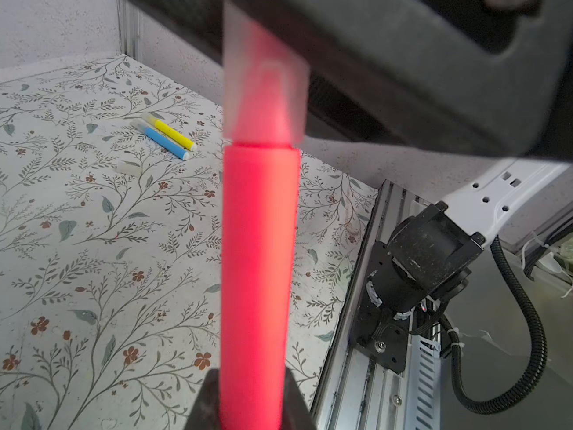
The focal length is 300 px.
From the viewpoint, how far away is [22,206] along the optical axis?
34.8 centimetres

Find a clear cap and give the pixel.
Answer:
(263, 77)

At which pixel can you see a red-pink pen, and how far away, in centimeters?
(255,274), 6.0 centimeters

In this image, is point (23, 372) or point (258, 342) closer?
point (258, 342)

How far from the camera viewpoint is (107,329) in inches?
11.57

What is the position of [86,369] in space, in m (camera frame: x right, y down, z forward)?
(-0.194, 0.140, 0.264)

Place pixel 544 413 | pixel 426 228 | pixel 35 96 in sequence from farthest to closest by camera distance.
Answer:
1. pixel 35 96
2. pixel 544 413
3. pixel 426 228

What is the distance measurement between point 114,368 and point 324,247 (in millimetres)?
325

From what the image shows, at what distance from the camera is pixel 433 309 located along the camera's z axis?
467 mm

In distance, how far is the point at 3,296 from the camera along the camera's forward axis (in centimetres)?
27.5

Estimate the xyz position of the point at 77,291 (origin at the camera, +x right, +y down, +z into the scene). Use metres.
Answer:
(-0.236, 0.081, 0.306)

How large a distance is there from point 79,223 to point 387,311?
0.43 m

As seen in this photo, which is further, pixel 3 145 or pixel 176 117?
pixel 176 117

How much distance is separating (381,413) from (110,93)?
0.69m

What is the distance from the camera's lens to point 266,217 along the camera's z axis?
2.26 inches

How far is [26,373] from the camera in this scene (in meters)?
0.24

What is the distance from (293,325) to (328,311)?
0.06 m

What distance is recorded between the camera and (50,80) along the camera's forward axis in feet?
1.79

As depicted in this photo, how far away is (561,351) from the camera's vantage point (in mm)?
505
